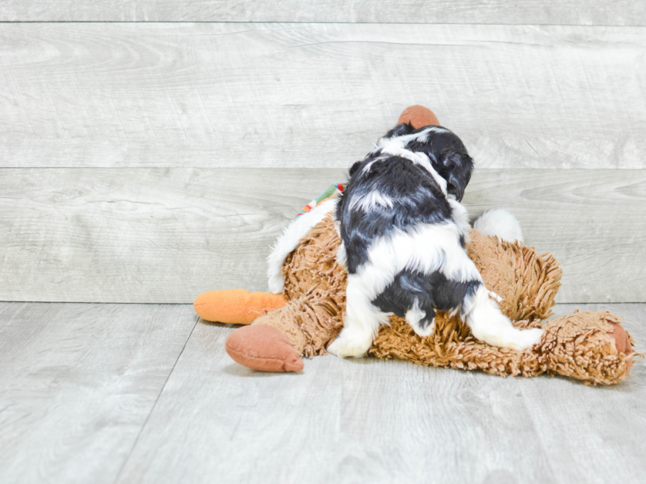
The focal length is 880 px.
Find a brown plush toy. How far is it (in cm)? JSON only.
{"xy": [450, 337], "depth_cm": 78.5}
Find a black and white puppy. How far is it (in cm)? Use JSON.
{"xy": [413, 242], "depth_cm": 74.7}
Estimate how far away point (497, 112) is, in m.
0.928
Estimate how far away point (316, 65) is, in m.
0.914
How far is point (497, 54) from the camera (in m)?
0.919
